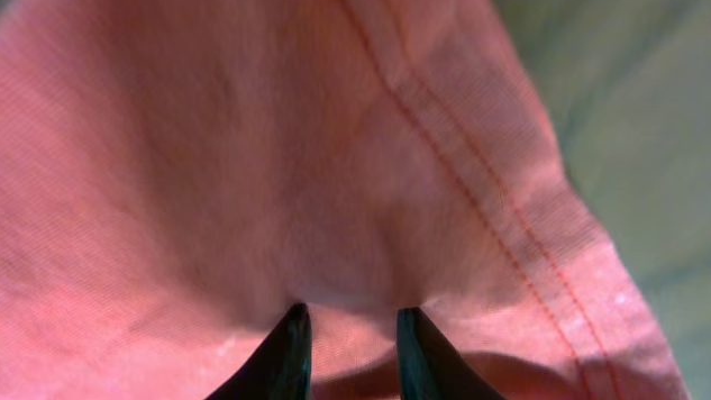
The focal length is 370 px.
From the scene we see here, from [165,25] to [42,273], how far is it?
0.08 m

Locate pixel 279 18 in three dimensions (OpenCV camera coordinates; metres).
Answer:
(-0.017, -0.040, 0.080)

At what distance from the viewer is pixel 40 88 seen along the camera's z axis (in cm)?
8.6

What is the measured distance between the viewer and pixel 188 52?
8.3cm

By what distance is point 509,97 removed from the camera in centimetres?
8.6

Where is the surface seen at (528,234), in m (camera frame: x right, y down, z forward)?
(0.046, 0.009, 0.097)

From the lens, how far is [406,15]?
0.08m

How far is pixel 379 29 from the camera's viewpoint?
0.269 feet

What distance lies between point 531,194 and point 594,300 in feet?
0.12

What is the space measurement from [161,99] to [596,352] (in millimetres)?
136

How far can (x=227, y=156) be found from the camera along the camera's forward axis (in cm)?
9.2

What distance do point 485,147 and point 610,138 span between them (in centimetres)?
2.6

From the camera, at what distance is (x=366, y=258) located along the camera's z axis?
0.10 meters

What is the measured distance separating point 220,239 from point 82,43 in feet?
0.19

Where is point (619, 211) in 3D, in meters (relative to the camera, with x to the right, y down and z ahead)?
(0.063, 0.003, 0.087)

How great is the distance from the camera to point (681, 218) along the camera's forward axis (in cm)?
8.7

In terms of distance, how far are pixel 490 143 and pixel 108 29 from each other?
93 millimetres

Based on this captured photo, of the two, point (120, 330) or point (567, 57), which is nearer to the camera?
point (567, 57)

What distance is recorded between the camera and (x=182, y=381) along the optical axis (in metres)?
0.12

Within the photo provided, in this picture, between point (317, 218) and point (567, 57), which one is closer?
point (567, 57)
